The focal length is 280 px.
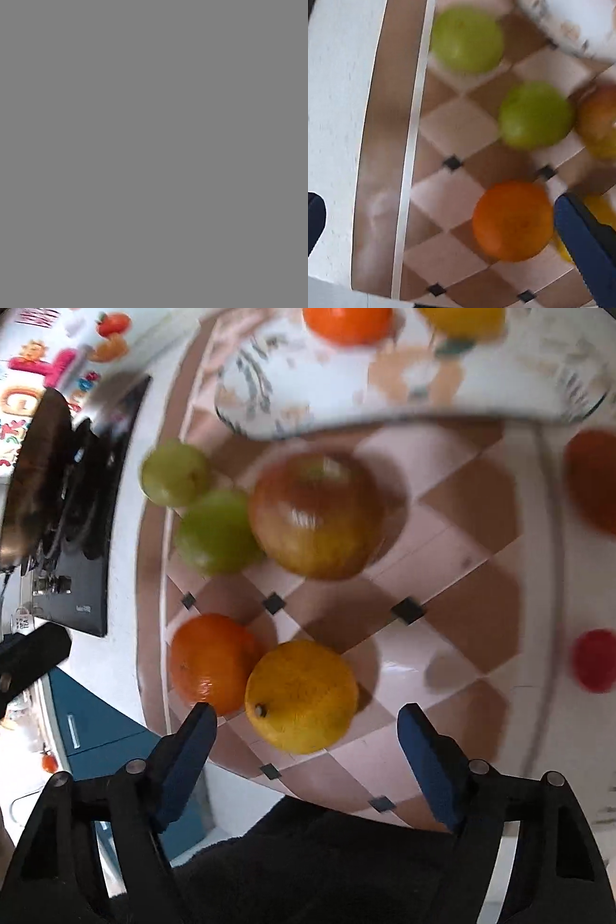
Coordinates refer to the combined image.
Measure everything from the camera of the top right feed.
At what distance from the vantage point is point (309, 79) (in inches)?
9.46

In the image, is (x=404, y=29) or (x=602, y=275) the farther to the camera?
(x=404, y=29)

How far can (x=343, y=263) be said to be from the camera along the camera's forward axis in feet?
0.78

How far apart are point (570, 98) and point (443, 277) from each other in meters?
0.20

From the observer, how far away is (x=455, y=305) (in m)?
0.24

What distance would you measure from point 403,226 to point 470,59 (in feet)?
0.49

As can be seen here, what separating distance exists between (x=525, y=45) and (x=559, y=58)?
3.3 cm

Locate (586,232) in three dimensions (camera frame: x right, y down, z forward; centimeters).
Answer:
(4.2, 2.8, 8.7)

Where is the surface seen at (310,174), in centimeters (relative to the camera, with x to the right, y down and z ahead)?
(-14.2, 2.4, 23.9)

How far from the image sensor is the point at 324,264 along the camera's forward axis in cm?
23.9

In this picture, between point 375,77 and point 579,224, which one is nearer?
point 579,224

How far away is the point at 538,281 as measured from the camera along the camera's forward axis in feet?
0.78

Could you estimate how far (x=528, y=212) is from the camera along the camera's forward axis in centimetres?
19.2

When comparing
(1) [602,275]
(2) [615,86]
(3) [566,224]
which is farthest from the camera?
(2) [615,86]

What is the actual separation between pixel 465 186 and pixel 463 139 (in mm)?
40

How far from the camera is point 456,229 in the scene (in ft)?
0.78

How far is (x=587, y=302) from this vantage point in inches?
9.30
